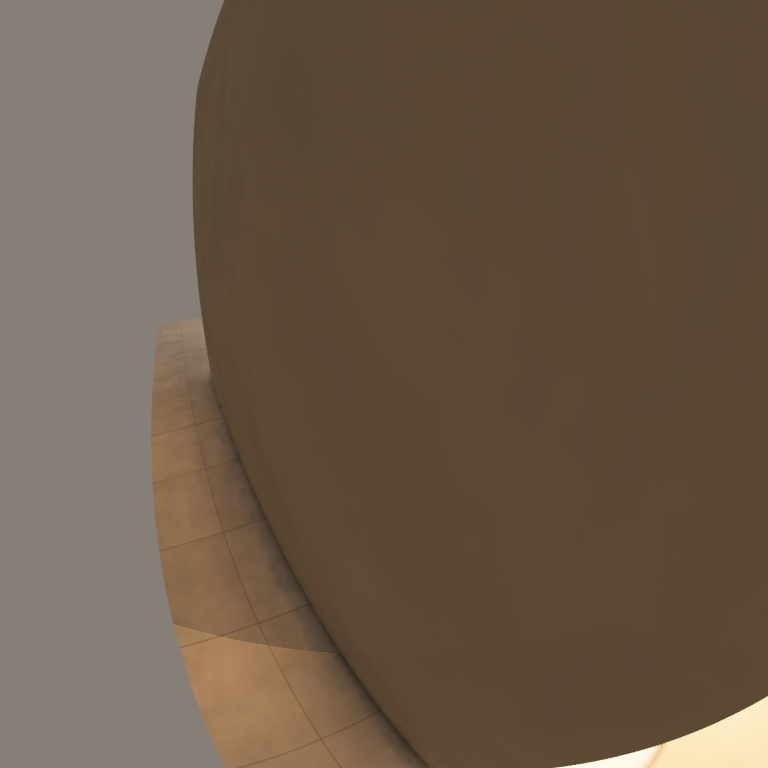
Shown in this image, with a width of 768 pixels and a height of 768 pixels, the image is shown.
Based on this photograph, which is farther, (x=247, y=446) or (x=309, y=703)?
(x=247, y=446)

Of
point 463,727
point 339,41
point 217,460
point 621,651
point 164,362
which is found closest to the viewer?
point 621,651

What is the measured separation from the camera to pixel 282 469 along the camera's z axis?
0.680m

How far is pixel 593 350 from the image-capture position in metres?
0.114

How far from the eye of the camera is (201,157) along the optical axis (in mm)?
1181

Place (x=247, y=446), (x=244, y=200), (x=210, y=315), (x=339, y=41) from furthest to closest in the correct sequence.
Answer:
(x=210, y=315), (x=247, y=446), (x=244, y=200), (x=339, y=41)

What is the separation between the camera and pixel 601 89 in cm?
7.4

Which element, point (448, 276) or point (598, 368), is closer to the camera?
point (598, 368)

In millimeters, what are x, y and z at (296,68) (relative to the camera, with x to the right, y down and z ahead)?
(-97, -348, 258)

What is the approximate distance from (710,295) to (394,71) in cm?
21.1

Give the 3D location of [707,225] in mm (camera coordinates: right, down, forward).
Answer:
(100, -49, 64)

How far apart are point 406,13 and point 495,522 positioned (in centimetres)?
32.1

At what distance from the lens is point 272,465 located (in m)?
0.782

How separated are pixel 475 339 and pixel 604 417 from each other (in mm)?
74

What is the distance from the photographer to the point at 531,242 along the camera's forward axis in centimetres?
12.5

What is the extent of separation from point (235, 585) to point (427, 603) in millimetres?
1082

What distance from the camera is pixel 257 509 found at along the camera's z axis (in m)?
1.371

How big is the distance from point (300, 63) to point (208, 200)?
39.40 inches

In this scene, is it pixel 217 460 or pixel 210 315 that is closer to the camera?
pixel 210 315

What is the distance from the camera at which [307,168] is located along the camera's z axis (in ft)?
0.926

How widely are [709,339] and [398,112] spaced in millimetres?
199

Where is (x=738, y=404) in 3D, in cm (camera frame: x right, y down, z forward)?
(11.2, 0.6, 6.7)

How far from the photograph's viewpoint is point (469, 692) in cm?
24.5
